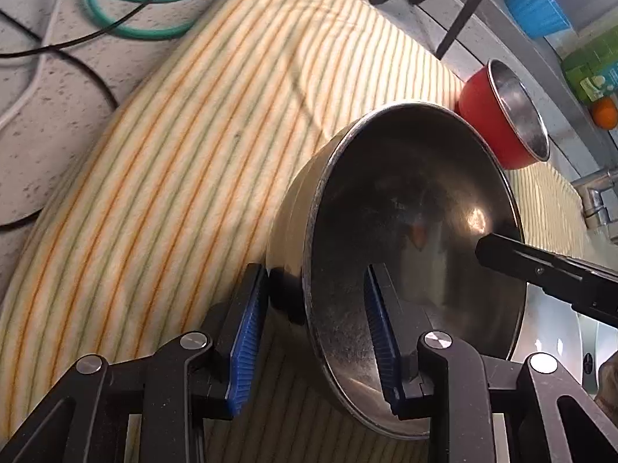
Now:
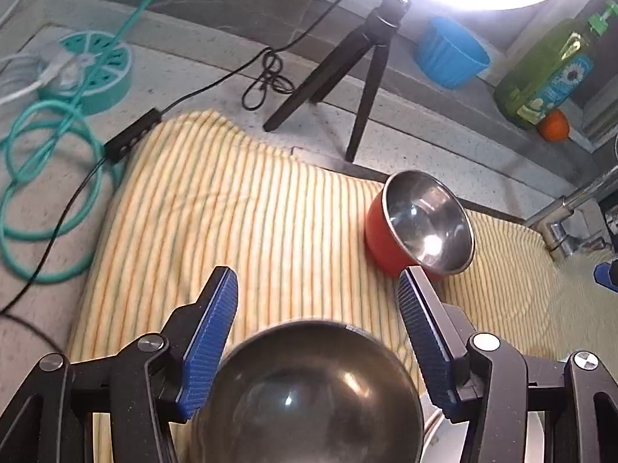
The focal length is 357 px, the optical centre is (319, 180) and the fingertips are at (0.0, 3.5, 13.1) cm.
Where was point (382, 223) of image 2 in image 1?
[485, 90]
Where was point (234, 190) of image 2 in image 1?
[352, 19]
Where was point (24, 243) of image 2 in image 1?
out of view
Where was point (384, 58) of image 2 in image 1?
out of view
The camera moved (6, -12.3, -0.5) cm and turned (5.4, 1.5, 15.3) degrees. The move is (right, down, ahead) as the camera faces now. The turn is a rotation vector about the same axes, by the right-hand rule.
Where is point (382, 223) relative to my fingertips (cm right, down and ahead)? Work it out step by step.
In image 1: (485, 90)
Lens distortion: too large to triangulate
Estimated depth ≈ 29.0 cm
Right of the camera = (x - centre x) · depth / focal length = (382 - 319) · 29.0 / 357 = 5.1 cm
Down from the camera = (y - centre y) · depth / focal length = (223 - 180) · 29.0 / 357 = 3.5 cm
From the fingertips = (right, down, depth) - fingertips = (5.1, 3.5, 29.0) - (0.0, 3.5, 13.1) = (5.1, 0.0, 15.9) cm
Between the fingers? no
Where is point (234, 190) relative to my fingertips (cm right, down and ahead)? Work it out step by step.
In image 1: (352, 19)
Lens distortion: too large to triangulate
Estimated depth ≈ 30.5 cm
Right of the camera = (x - centre x) · depth / focal length = (234 - 319) · 30.5 / 357 = -7.3 cm
Down from the camera = (y - centre y) · depth / focal length = (190 - 180) · 30.5 / 357 = 0.9 cm
From the fingertips = (right, down, depth) - fingertips = (-7.3, 0.9, 30.5) - (0.0, 3.5, 13.1) = (-7.3, -2.6, 17.4) cm
Between the fingers? no
